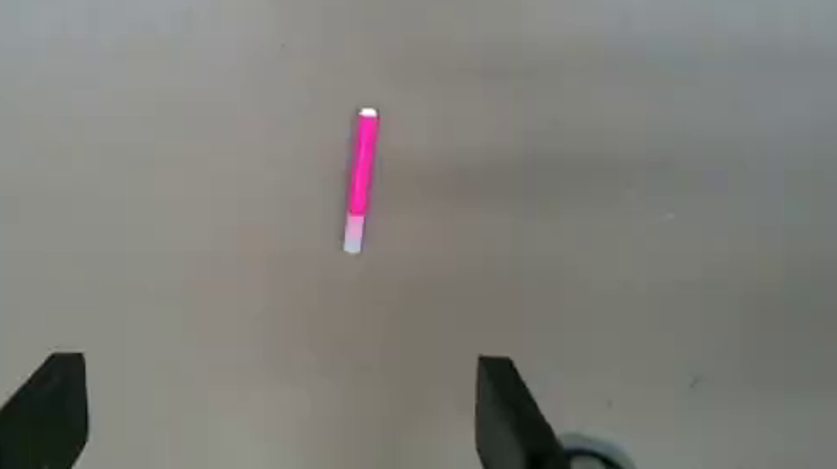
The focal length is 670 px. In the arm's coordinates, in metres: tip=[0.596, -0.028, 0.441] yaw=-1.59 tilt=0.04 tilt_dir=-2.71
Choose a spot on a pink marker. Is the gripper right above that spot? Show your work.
Pink marker: at (369, 116)
Where the gripper would land: (311, 126)
Offset right in the picture ≈ 0.052 m
Offset up in the picture ≈ 0.009 m
Picture right, in the arm's axes = (cos(yaw), sin(yaw)) = (cos(-1.59), sin(-1.59)) = (-0.019, -1.000)
Picture up, in the arm's axes = (-sin(yaw), cos(yaw)) = (1.000, -0.019)
Move = offset right · picture right + offset up · picture up = 0.052 · (-0.019, -1.000) + 0.009 · (1.000, -0.019) = (0.008, -0.052) m
New position = tip + move = (0.596, -0.028) + (0.008, -0.052) = (0.604, -0.080) m
Length of the move = √(0.008² + (-0.052)²) = 0.053 m
Lined up (within 0.02 m)? 0.053 ≥ 0.02, so no
